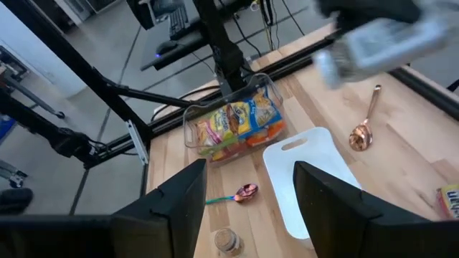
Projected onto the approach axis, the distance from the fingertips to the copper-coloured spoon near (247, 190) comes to 33.6 cm.
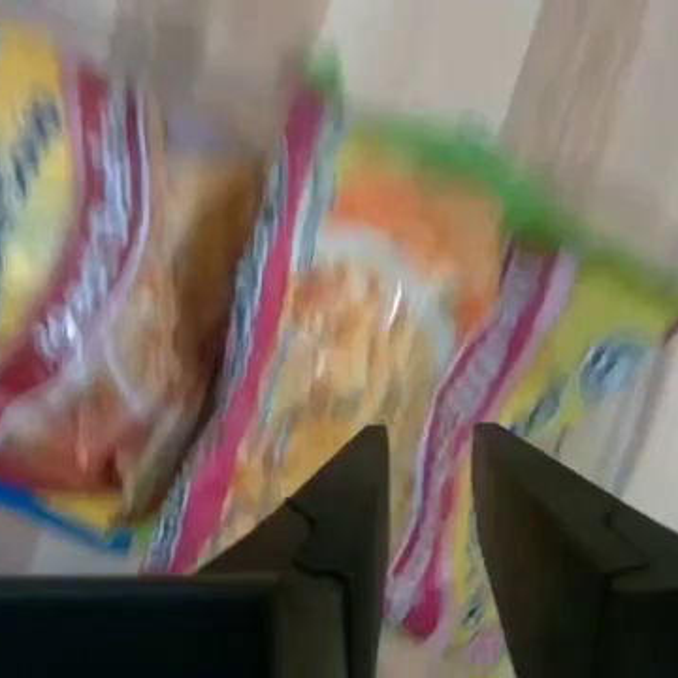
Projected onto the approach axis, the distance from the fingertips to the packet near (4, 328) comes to 4.1 cm.
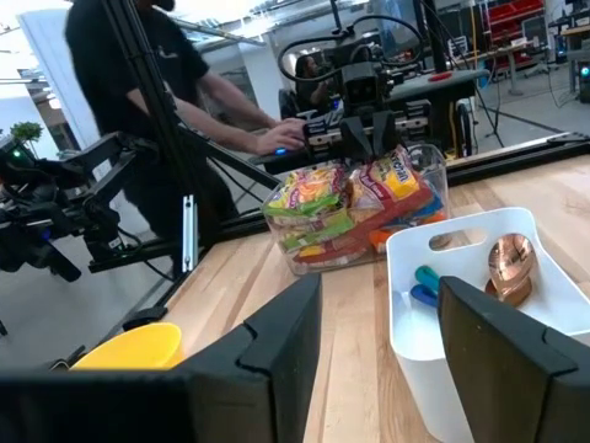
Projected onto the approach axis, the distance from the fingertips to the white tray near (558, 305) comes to 19.6 cm.
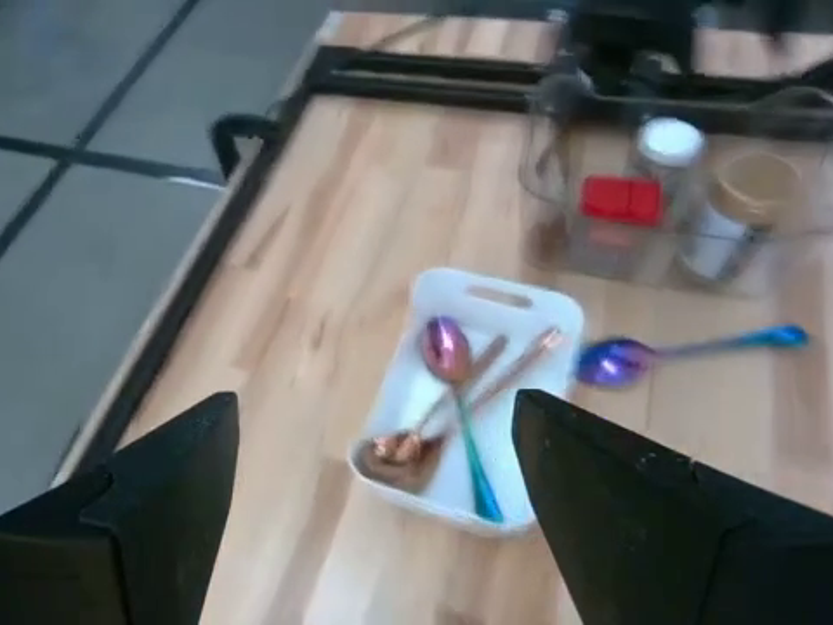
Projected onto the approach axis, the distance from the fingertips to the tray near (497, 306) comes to 37.3 cm.
